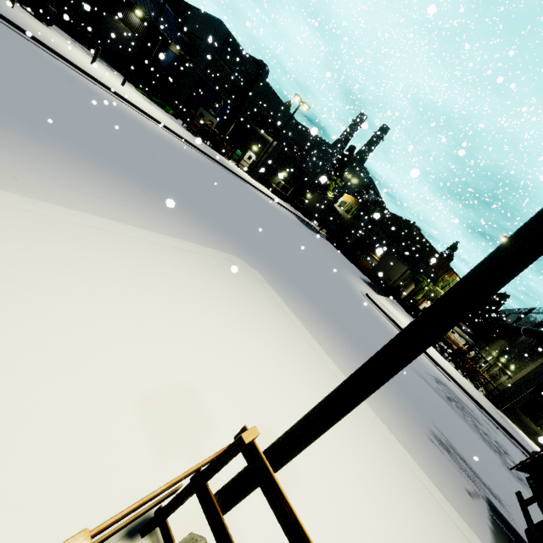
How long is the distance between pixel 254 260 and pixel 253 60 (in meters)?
35.0

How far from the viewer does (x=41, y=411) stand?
2168 millimetres

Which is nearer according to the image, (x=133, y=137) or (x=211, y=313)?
(x=211, y=313)

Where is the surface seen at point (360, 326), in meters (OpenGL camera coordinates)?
(4.17, -2.57, -12.77)

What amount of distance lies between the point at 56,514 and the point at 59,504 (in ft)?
0.18

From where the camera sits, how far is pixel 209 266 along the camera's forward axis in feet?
20.5

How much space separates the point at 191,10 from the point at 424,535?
144 ft

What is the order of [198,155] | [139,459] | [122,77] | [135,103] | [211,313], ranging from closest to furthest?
[139,459], [211,313], [135,103], [198,155], [122,77]

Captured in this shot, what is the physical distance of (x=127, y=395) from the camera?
272cm

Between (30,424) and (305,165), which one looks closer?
(30,424)

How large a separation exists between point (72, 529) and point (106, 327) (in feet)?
5.98

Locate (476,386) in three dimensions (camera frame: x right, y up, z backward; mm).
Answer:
(16120, -9044, -21359)

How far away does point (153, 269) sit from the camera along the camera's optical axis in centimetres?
469

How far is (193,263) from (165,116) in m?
22.3

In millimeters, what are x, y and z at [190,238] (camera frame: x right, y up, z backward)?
(-2225, 897, -7457)

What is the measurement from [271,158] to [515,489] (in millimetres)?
32609

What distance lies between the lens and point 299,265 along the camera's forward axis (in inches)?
552

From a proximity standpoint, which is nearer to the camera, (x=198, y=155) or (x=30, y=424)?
(x=30, y=424)

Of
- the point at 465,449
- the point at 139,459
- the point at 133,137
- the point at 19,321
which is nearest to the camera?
the point at 139,459

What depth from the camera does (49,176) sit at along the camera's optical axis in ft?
17.3

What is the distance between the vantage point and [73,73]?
13.6 meters

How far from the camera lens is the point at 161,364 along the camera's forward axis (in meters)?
3.28

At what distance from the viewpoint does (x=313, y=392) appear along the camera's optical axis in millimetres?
5070
